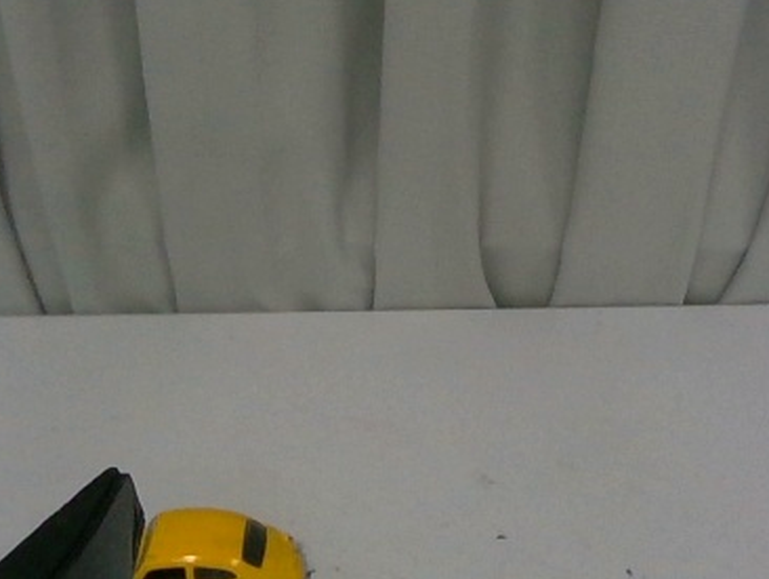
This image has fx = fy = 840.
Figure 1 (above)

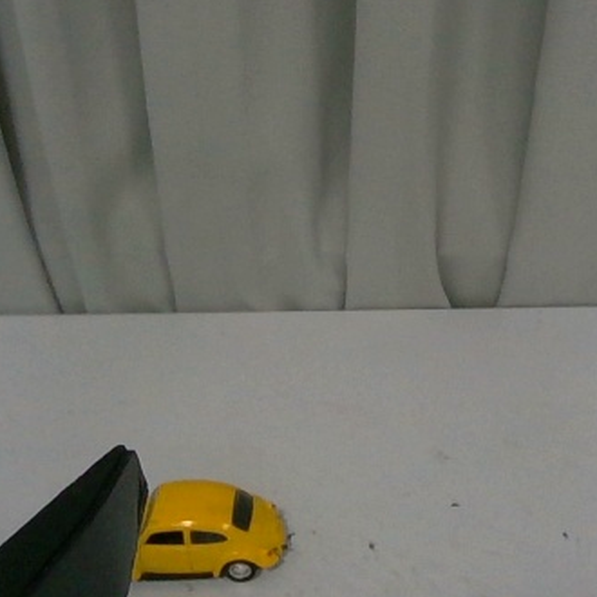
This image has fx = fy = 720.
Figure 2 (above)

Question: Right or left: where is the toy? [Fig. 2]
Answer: left

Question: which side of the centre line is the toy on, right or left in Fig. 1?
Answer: left

